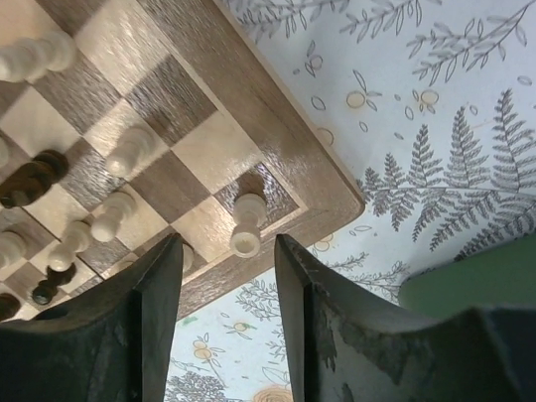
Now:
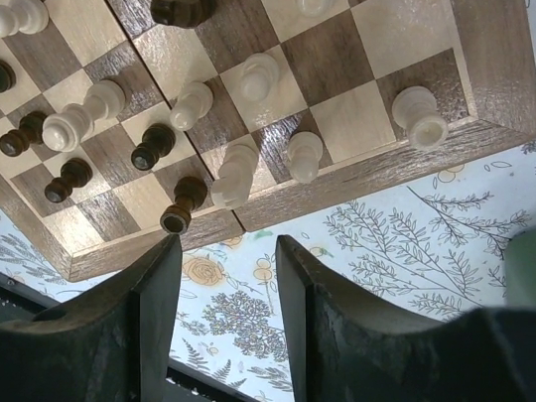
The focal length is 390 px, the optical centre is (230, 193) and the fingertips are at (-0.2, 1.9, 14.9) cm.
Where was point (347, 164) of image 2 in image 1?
[219, 261]
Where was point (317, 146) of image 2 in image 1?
[188, 253]
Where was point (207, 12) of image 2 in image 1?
[61, 172]
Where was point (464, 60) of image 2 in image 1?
[274, 167]
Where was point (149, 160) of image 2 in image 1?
[47, 295]
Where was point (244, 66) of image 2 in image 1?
[102, 207]
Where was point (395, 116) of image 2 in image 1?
[237, 221]
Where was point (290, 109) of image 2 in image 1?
[156, 228]
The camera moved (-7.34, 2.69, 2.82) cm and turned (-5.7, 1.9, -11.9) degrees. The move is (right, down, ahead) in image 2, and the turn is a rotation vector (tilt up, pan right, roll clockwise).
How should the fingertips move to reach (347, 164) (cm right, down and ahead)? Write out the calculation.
Match in image 1: (219, 261)
Lens distortion: small
With the camera's turn undone = (219, 261) rotated by (5.7, -1.9, 11.9) degrees = (197, 217)
Disparity in x = 197 - 347 = -150 px
Pixels from centre = 197 - 230 = -33 px
Depth = (focal length * move right - pixels from centre * move ahead) / disparity = (390 * (-7.34) - (-33) * 2.82) / (-150) = (-2862.6 - (-93.06)) / (-150) = -2769.54 / (-150) = 18.5 cm
Right of the camera = (x - centre x) * depth / focal length = (347 - 230) * 18.5 / 390 = 5.5 cm
Down from the camera = (y - centre y) * depth / focal length = (164 - 193) * 18.5 / 390 = -1.4 cm
From the fingertips = (right, down, depth) - fingertips = (5.5, -1.4, 18.5) - (-0.2, 1.9, 14.9) = (5.7, -3.3, 3.6) cm
Would closing now pinch that exact spot? no
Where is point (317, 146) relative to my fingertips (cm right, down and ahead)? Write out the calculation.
Match in image 1: (188, 253)
Lens distortion: small
With the camera's turn undone = (188, 253) rotated by (5.7, -1.9, 11.9) degrees = (168, 203)
Disparity in x = 168 - 317 = -149 px
Pixels from centre = 168 - 230 = -62 px
Depth = (focal length * move right - pixels from centre * move ahead) / disparity = (390 * (-7.34) - (-62) * 2.82) / (-149) = (-2862.6 - (-174.84)) / (-149) = -2687.76 / (-149) = 18.0 cm
Right of the camera = (x - centre x) * depth / focal length = (317 - 230) * 18.0 / 390 = 4.0 cm
Down from the camera = (y - centre y) * depth / focal length = (146 - 193) * 18.0 / 390 = -2.2 cm
From the fingertips = (right, down, depth) - fingertips = (4.0, -2.2, 18.0) - (-0.2, 1.9, 14.9) = (4.2, -4.1, 3.1) cm
Would closing now pinch that exact spot? no
